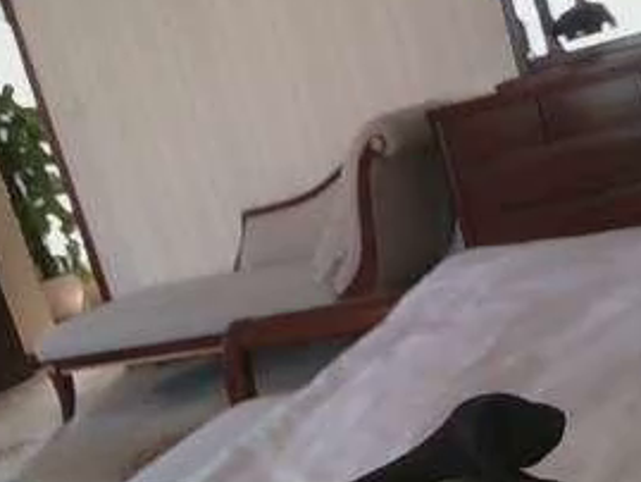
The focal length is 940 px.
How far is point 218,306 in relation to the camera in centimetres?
361.3

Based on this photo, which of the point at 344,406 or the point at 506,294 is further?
the point at 506,294

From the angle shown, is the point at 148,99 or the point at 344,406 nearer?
the point at 344,406

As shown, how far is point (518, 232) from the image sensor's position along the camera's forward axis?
3.174 metres

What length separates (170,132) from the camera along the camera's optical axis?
14.482 ft

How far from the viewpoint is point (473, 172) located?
3224 mm

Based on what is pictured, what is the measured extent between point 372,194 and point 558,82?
71.9 centimetres

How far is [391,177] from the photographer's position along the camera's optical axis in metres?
3.252

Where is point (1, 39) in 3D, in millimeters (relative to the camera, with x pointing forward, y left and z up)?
(4914, 1558, 993)

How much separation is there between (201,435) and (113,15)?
305.6 cm

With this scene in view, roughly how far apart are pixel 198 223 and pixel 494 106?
180.0 centimetres

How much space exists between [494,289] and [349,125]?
8.618 ft

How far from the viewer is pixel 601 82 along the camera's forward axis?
2932 millimetres

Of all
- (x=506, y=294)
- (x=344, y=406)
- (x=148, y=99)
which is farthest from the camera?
(x=148, y=99)

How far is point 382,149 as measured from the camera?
3084 mm

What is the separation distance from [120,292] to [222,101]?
1.174 meters

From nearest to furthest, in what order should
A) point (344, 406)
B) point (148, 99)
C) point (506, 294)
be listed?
1. point (344, 406)
2. point (506, 294)
3. point (148, 99)

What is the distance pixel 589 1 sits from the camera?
3.322 m

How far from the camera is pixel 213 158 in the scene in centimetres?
434.0

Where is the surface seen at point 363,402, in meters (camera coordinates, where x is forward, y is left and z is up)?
(1.063, -0.051, -0.184)

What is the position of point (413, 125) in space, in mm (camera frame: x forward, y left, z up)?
(3199, -323, 394)

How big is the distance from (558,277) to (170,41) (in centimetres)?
327.7
